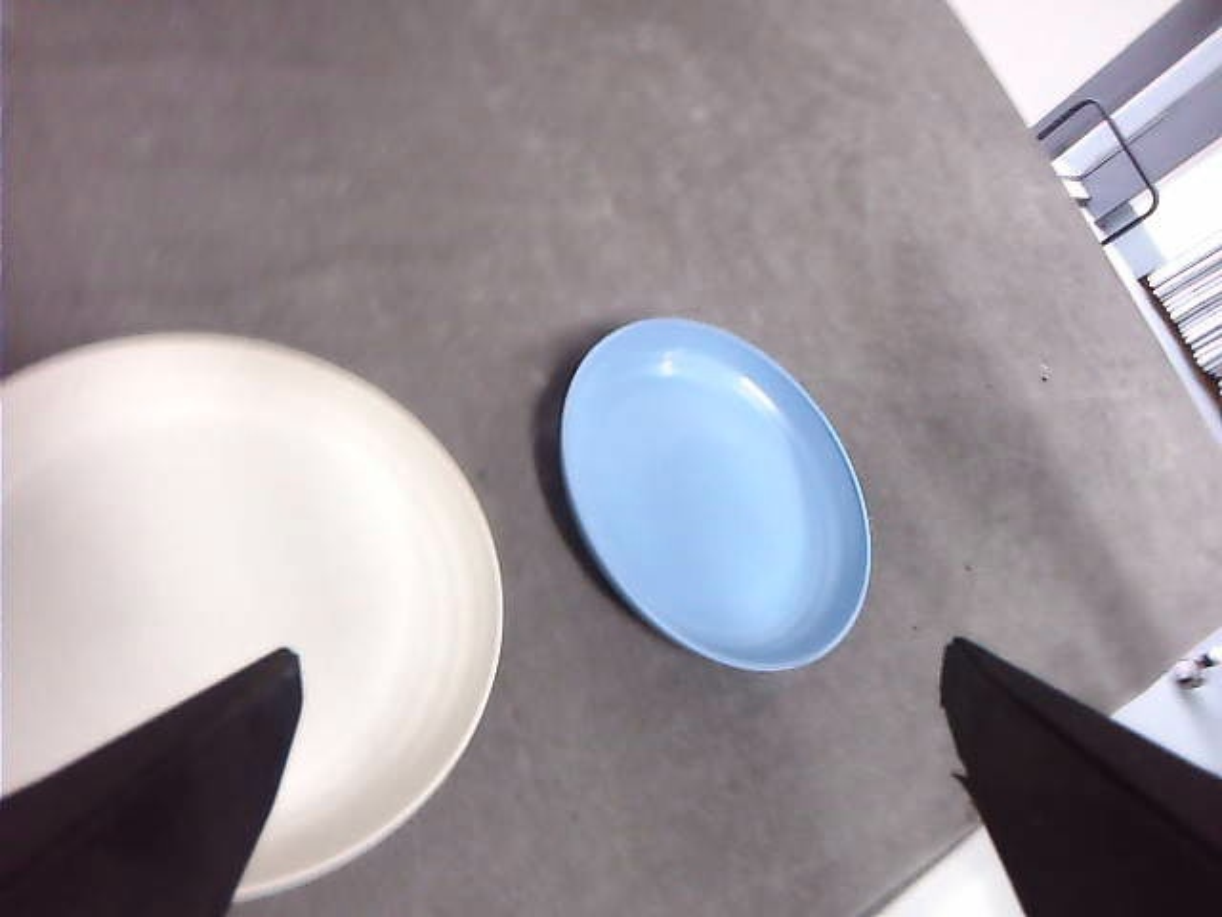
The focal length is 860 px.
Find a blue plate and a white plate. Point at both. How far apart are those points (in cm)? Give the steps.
Blue plate: pixel (715, 491), depth ≈ 47.5 cm
White plate: pixel (222, 501), depth ≈ 33.9 cm
Difference across the image ≈ 20.6 cm
Depth difference = 47.5 − 33.9 = 13.6 cm
Total distance = √(difference across the image² + depth difference²) = √(20.6² + 13.6²) = 24.7 cm
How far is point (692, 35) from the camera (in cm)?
68.5
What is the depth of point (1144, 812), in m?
0.08
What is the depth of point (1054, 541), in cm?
65.1
